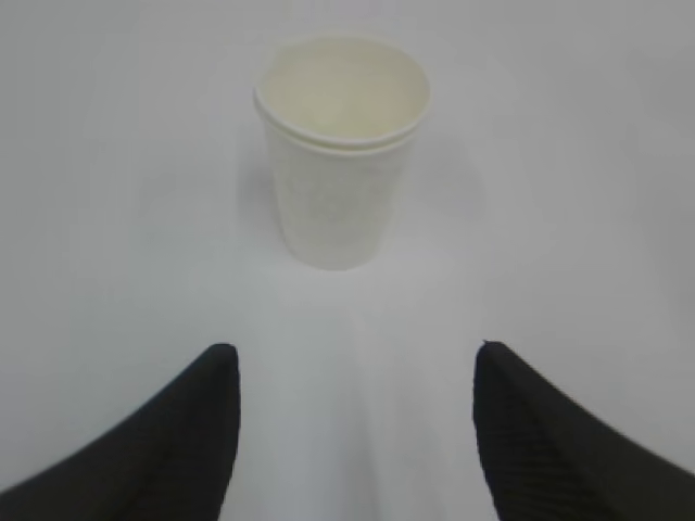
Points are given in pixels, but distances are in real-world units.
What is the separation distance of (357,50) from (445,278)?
0.371 ft

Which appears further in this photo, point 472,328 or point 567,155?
point 567,155

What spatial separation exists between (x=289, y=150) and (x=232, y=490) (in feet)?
0.407

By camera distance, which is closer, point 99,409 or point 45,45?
point 99,409

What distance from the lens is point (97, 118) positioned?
322 millimetres

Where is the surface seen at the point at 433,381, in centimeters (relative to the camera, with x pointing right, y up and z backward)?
(3.6, -5.8, -22.3)

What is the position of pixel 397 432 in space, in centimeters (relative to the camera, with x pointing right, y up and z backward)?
(2.0, -7.3, -20.8)

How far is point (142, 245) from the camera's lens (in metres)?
0.261

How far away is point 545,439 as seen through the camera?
0.083 meters

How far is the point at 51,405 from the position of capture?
0.677ft

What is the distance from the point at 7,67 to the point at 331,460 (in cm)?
32.8

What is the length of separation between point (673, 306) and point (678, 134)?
0.475 feet

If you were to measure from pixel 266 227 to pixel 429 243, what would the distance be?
84 millimetres

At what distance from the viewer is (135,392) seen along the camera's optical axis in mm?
212

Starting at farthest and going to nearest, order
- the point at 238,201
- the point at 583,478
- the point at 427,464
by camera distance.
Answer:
1. the point at 238,201
2. the point at 427,464
3. the point at 583,478

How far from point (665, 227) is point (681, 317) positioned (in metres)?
0.060

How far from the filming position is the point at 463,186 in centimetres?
30.2

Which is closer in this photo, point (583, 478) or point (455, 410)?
point (583, 478)

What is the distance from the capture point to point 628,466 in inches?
2.85

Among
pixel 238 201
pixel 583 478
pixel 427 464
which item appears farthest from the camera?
pixel 238 201

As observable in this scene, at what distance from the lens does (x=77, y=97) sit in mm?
334

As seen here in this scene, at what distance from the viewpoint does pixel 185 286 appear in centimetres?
24.7

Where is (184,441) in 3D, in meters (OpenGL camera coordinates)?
(-0.026, -0.032, -0.087)
